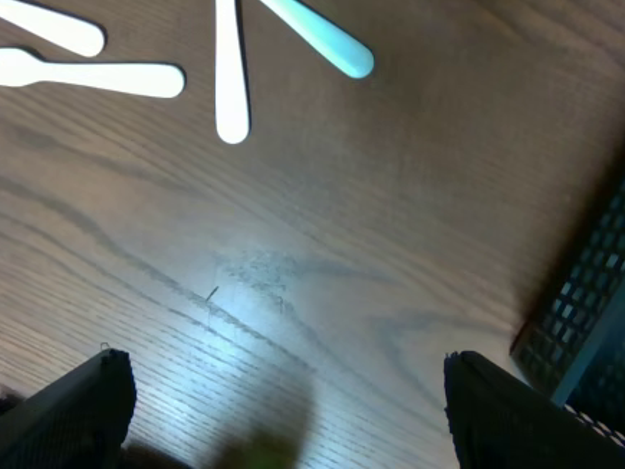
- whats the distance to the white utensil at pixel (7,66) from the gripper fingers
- about 34.2 centimetres
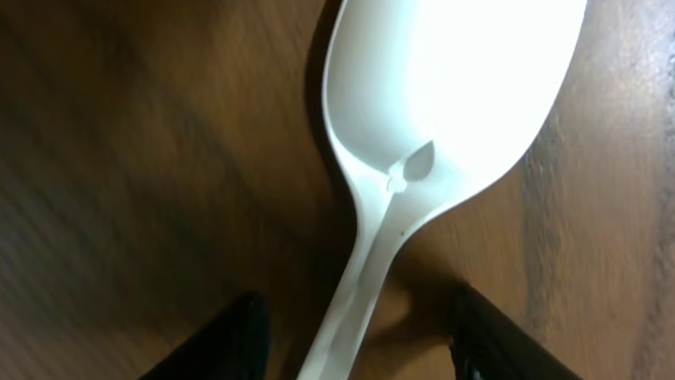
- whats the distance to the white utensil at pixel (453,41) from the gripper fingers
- about 6.1 centimetres
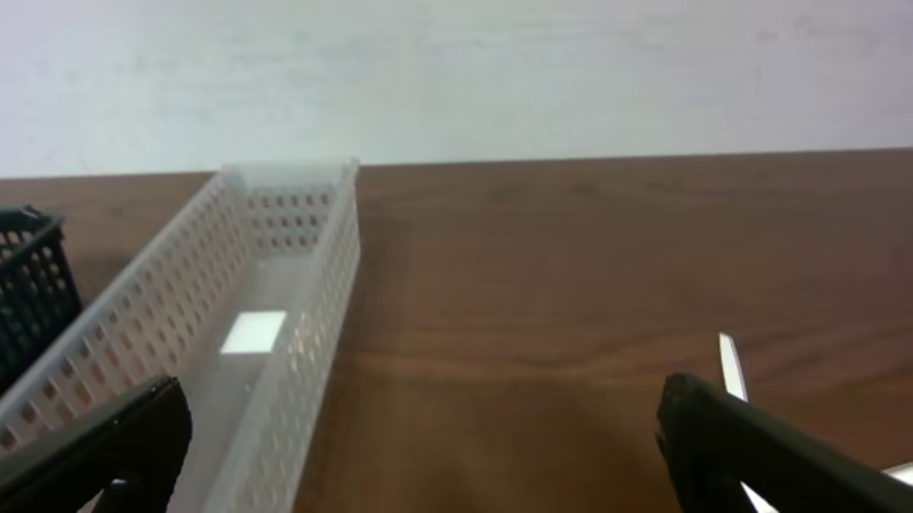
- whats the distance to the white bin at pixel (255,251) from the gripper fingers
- about 38.0 centimetres
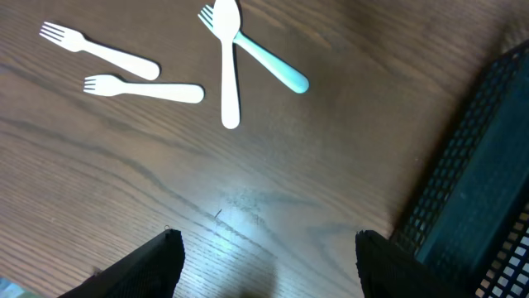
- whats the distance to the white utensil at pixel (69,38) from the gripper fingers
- about 40.2 centimetres
